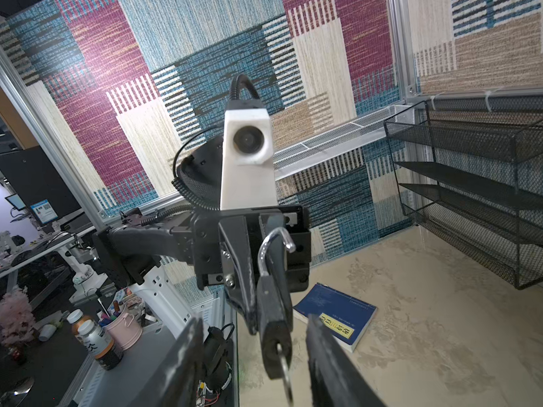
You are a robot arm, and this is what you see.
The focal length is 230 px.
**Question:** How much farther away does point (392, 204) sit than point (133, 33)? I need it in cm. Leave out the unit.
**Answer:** 30.1

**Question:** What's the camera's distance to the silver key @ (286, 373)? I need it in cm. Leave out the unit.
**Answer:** 9.7

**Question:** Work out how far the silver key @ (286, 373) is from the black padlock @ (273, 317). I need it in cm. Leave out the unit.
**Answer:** 2.2

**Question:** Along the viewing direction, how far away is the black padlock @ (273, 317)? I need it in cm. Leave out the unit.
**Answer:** 9.7

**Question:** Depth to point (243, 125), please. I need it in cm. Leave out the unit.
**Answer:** 15.3

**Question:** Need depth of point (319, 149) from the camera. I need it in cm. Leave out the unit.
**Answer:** 70.2

